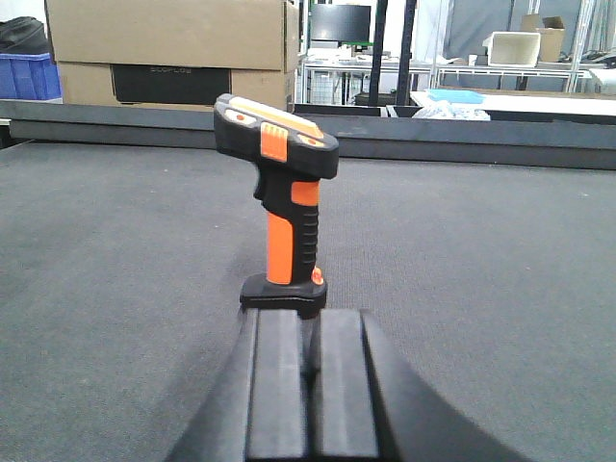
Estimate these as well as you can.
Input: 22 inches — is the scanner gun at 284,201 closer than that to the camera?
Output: Yes.
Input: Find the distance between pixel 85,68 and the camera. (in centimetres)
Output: It's 97.8 centimetres away.
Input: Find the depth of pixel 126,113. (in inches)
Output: I'd estimate 38.6 inches.
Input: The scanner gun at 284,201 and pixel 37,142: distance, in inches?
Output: Close to 34.2 inches.
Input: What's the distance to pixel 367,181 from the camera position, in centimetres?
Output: Close to 80.7 centimetres.
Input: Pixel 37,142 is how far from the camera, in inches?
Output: 40.4 inches, roughly.
